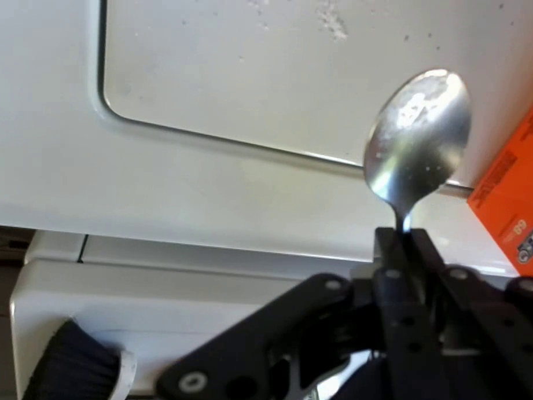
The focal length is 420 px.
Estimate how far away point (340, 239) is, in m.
0.34
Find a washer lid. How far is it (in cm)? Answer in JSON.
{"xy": [274, 74], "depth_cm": 24.6}
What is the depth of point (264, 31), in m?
0.23
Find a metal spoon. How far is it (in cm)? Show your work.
Location: (415, 146)
Edges: (376, 194), (462, 81)
Span in pixels = √((462 - 376)² + (194 - 81)²) = 142 px
True span ≈ 4.9 cm
Depth = focal length · true span / span in pixels = 420 · 4.9 / 142 = 14.5 cm
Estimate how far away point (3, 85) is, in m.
0.22
